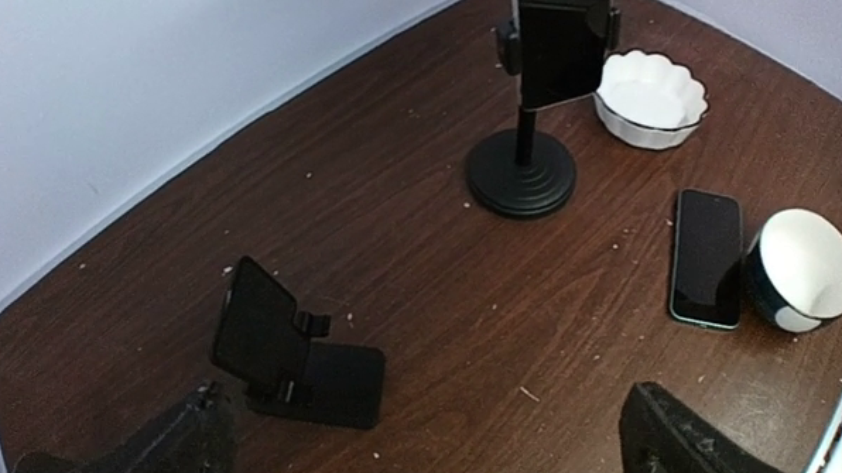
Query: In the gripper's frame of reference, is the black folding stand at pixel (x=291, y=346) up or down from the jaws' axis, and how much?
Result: Down by 140 millimeters.
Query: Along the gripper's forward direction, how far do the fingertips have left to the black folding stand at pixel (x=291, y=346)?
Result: Approx. 154 millimeters.
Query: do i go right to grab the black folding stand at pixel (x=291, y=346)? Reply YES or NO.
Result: NO.
